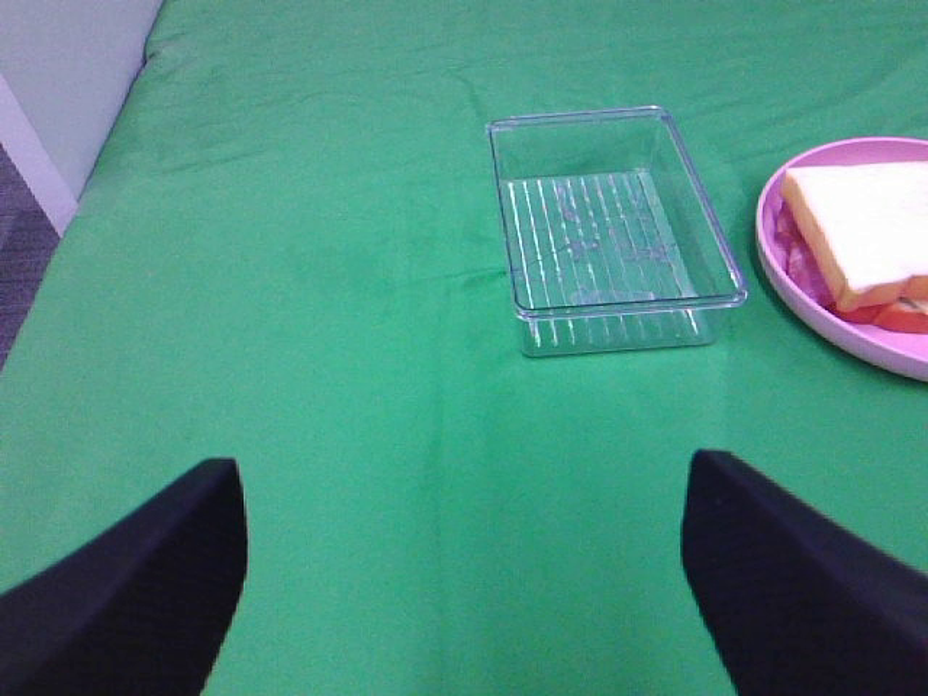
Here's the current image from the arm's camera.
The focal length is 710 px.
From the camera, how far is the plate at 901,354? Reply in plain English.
406 mm or so.
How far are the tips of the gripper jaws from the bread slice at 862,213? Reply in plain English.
Looks like 429 mm.
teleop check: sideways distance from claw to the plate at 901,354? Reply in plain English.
251 mm right, roughly.
